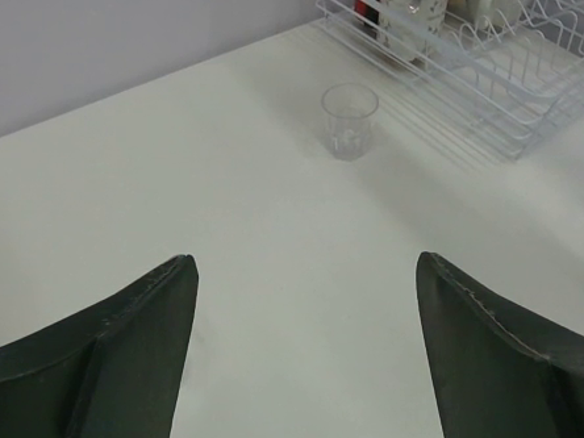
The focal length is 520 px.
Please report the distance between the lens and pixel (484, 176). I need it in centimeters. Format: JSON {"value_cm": 58.1}
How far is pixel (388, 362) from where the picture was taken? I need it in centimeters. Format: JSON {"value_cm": 44.9}
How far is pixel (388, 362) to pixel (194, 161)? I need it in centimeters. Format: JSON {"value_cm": 32.3}
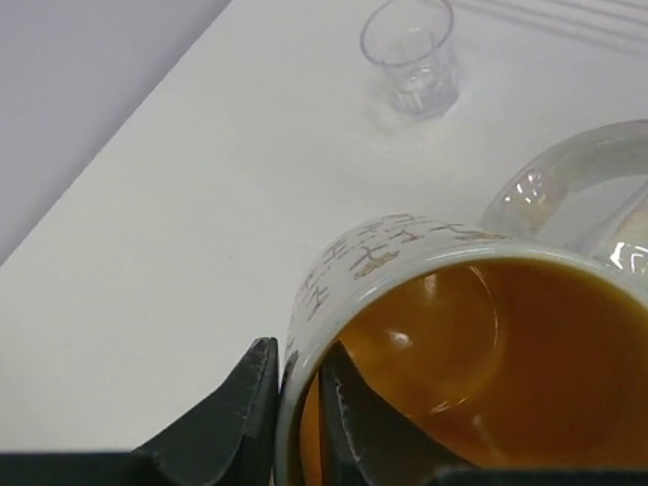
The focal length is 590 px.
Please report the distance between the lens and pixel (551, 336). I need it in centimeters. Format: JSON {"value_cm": 16.4}
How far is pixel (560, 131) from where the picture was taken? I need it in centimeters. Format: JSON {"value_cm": 40.7}
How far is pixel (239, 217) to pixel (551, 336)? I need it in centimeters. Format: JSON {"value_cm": 34.5}
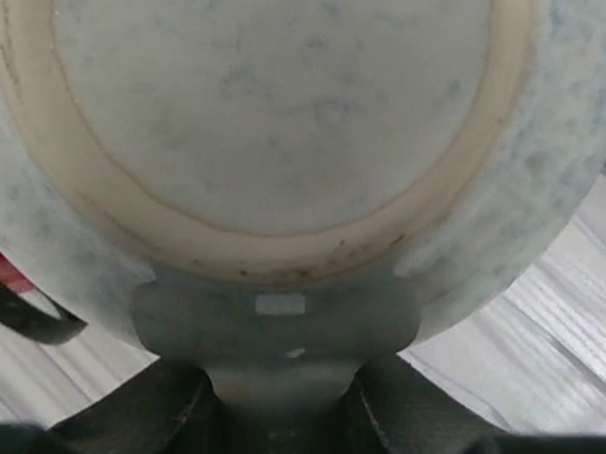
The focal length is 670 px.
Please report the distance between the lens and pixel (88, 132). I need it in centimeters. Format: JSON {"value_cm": 8.5}
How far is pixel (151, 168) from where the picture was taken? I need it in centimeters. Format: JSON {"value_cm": 8.6}
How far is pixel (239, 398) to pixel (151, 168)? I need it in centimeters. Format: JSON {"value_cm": 3.3}
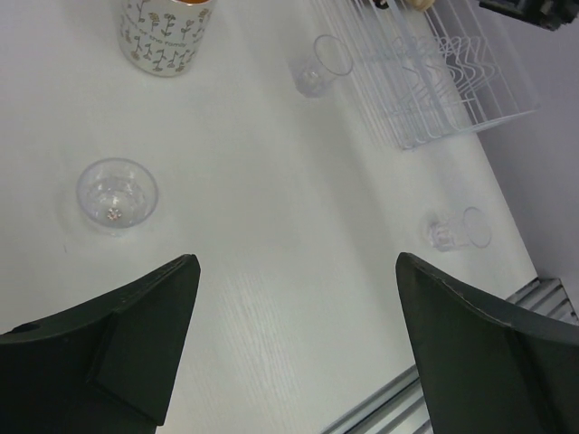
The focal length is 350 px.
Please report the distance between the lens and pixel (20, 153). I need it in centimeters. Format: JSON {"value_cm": 33.2}
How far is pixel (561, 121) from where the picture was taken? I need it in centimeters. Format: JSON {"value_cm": 65.4}
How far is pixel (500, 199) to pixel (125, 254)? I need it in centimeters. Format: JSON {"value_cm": 68.9}
